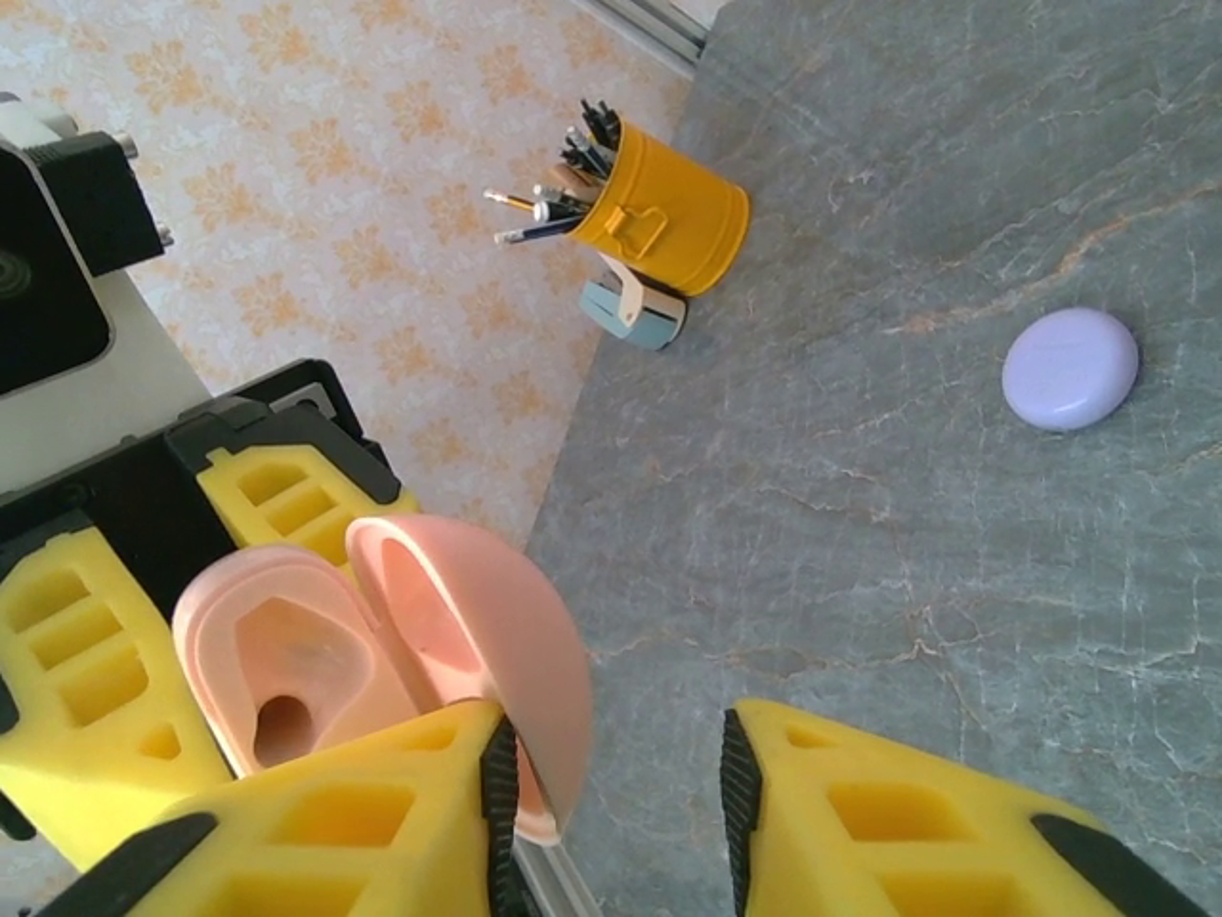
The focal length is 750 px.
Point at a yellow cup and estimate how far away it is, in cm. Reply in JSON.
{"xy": [669, 218], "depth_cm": 52.3}
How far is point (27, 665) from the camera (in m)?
0.105
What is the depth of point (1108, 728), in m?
0.257
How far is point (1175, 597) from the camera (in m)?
0.252
